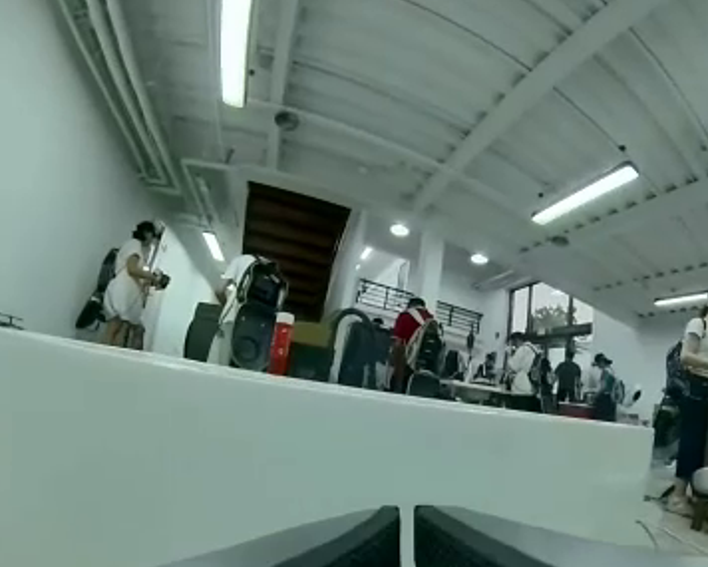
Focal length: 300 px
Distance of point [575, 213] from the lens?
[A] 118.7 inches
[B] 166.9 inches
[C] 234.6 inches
A
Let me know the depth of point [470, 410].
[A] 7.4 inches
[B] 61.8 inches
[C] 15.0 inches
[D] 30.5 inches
C
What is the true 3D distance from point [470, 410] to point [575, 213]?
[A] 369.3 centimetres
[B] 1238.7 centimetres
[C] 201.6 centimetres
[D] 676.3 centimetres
A
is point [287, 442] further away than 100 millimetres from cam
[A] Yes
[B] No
A
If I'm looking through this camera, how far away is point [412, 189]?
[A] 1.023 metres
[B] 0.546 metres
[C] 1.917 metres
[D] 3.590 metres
D
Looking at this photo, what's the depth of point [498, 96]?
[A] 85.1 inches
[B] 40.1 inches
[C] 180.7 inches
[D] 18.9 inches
A
